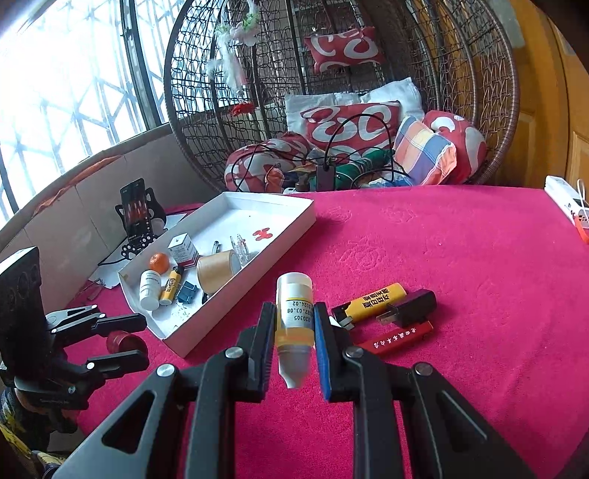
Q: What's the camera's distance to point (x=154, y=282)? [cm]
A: 30.5cm
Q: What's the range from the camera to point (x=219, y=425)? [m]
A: 0.044m
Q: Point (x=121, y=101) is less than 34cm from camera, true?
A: no
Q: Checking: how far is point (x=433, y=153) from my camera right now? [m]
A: 0.388m
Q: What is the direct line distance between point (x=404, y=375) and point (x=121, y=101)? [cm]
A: 116.9cm
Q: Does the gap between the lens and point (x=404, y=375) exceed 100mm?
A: no
